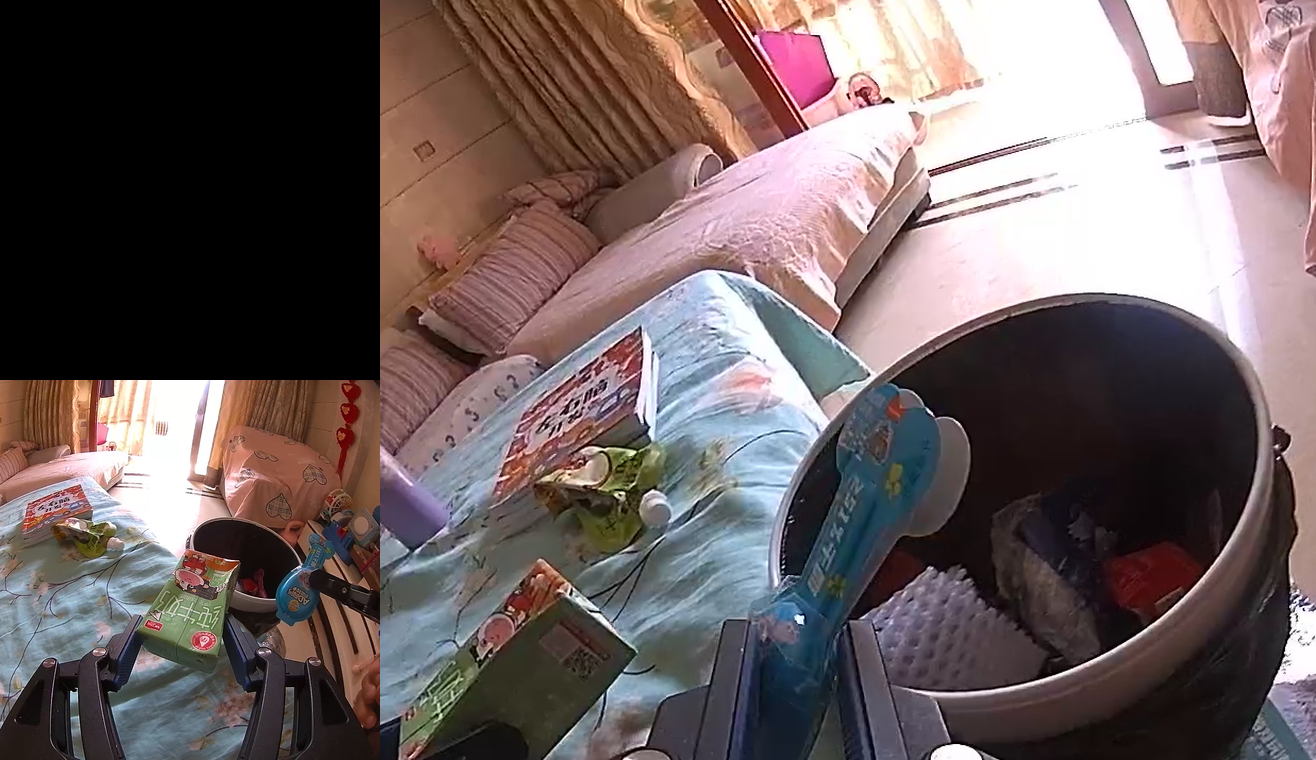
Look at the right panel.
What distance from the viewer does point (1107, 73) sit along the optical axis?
2.463 meters

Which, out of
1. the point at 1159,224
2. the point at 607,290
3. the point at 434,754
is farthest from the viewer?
the point at 607,290

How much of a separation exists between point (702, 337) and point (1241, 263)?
1.052m

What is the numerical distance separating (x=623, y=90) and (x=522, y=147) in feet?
2.538

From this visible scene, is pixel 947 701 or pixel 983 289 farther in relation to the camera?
pixel 983 289

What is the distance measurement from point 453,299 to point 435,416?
19.01 inches

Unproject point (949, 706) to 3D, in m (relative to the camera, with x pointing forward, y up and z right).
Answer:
(0.163, -0.088, 0.030)

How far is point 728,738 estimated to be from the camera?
0.077 metres

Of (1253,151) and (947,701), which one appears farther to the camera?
(1253,151)

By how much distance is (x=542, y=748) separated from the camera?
0.157 meters

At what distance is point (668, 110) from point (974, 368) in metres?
2.523

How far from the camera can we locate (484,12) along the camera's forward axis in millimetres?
2303

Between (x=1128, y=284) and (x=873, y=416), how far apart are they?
1.281 meters

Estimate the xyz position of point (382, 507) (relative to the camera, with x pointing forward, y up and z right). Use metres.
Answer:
(0.539, -0.117, -0.478)

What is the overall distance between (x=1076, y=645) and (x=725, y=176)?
7.082 feet

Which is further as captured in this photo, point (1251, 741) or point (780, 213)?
point (780, 213)

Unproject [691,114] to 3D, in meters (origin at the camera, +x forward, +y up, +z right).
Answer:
(2.421, 1.080, -0.594)

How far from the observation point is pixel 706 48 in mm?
2554

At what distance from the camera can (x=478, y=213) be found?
261.6 centimetres

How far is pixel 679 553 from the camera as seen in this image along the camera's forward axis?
327 millimetres

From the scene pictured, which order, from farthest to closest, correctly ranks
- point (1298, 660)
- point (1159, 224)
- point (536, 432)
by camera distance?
point (1159, 224) → point (536, 432) → point (1298, 660)

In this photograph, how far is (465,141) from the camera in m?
2.573

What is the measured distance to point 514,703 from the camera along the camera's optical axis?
0.507 feet
